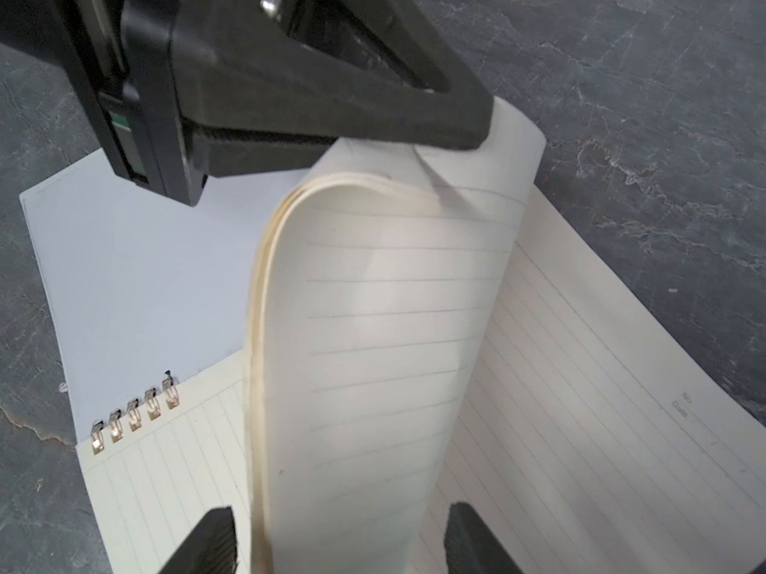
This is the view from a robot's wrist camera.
If a scanner read the photo column by column starting from the left, which would it reach first: the page at column 385, row 249 or the notebook at column 626, row 487?
the page
If the page at column 385, row 249 and the notebook at column 626, row 487 are sorted by x with reverse=True, which ends up last, the notebook at column 626, row 487 or the page at column 385, row 249?
the page
Working up from the photo's lower edge, would the notebook at column 626, row 487 be met later than the page at column 385, row 249?
no
